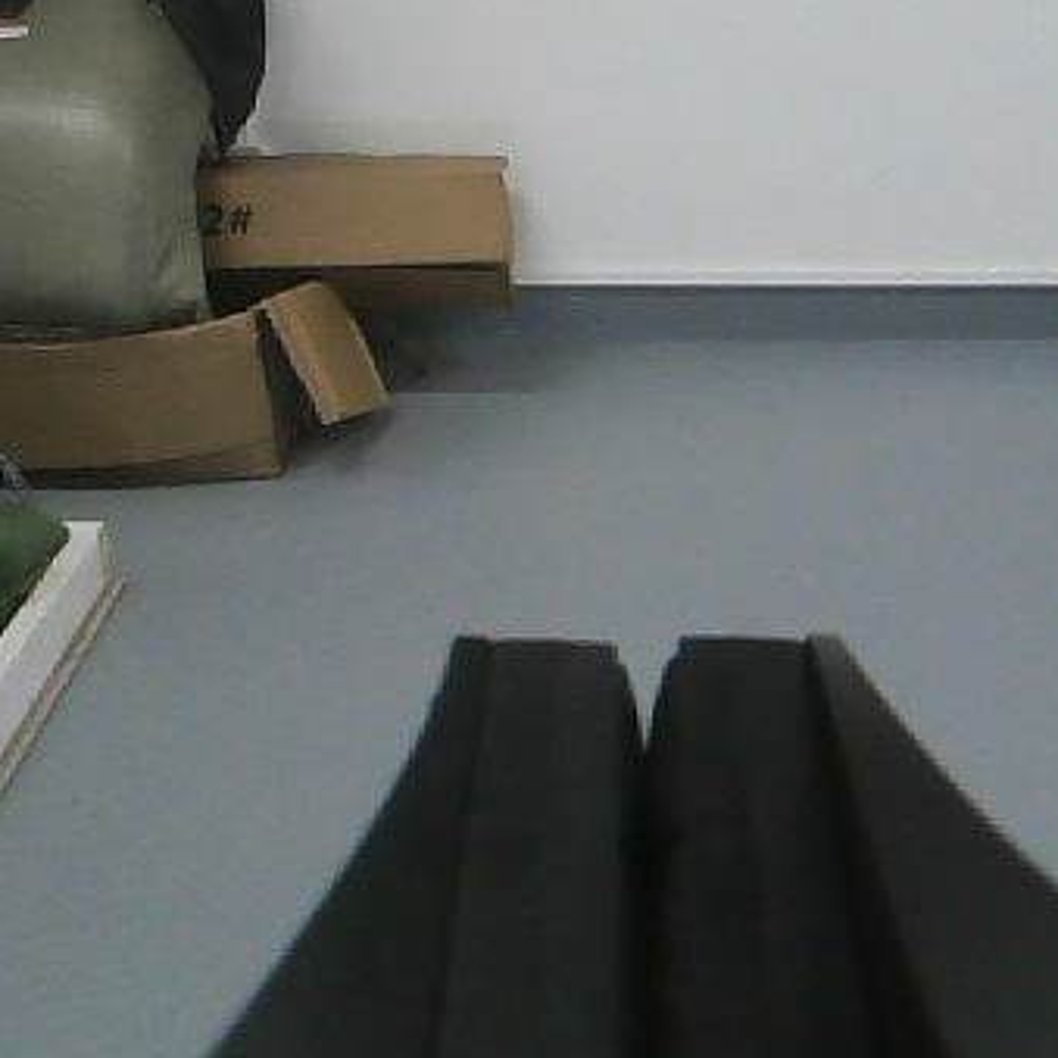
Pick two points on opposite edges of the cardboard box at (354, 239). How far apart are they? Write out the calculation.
Real size ≈ 23.4 cm
Opposite edges: (354, 157), (354, 304)
Size in pixels = 304 - 157 = 147 px
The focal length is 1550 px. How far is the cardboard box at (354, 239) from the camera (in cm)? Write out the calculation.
Distance = focal length · real size / size in pixels = 1550 · 23.4 / 147 = 246.7 cm
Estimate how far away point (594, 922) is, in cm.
9.7
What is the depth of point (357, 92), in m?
2.585
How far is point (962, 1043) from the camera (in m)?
0.079
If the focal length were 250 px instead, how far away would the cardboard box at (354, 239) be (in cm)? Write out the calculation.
Distance = focal length · real size / size in pixels = 250 · 23.4 / 147 = 39.8 cm
